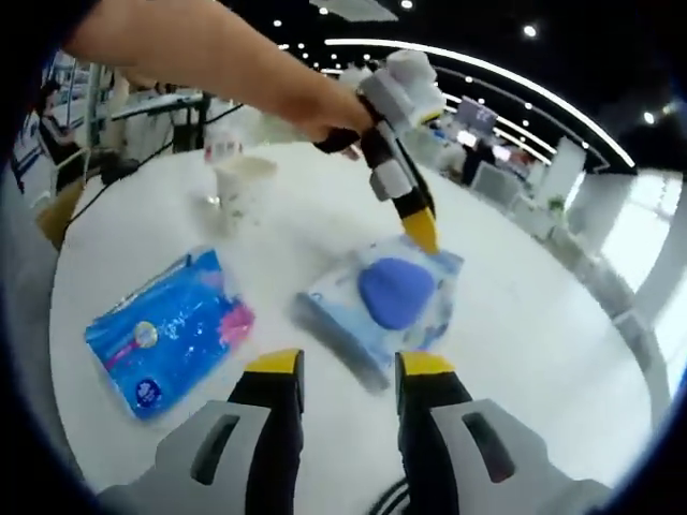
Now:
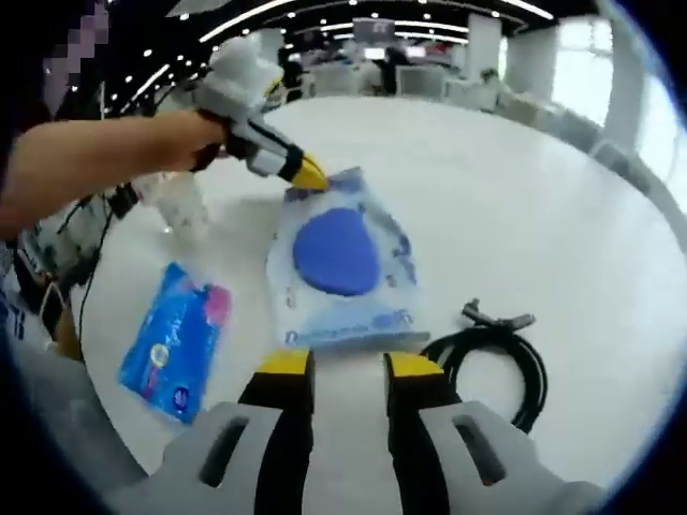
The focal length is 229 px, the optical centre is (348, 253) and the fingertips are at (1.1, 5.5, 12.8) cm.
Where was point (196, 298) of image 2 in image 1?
[217, 304]
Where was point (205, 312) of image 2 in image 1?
[220, 321]
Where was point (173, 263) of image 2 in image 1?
[212, 248]
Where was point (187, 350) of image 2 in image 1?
[180, 349]
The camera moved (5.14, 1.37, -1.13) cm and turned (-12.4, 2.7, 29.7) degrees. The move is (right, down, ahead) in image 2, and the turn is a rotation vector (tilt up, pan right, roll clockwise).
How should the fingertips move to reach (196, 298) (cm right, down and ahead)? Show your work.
Match in image 1: (217, 304)
Lens distortion: too large to triangulate
Depth by eye ≈ 17.0 cm
Right of the camera ≈ -13.6 cm
Down from the camera ≈ 4.1 cm
From the fingertips = (right, down, depth) - fingertips = (-13.6, 4.1, 17.0) - (1.1, 5.5, 12.8) = (-14.7, -1.4, 4.2) cm
Between the fingers? no
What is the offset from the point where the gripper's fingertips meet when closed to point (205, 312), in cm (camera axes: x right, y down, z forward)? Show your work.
Match in image 1: (220, 321)
Lens distortion: too large to triangulate
Depth by eye ≈ 16.7 cm
Right of the camera ≈ -12.5 cm
Down from the camera ≈ 5.2 cm
From the fingertips = (right, down, depth) - fingertips = (-12.5, 5.2, 16.7) - (1.1, 5.5, 12.8) = (-13.6, -0.3, 3.9) cm
Between the fingers? no
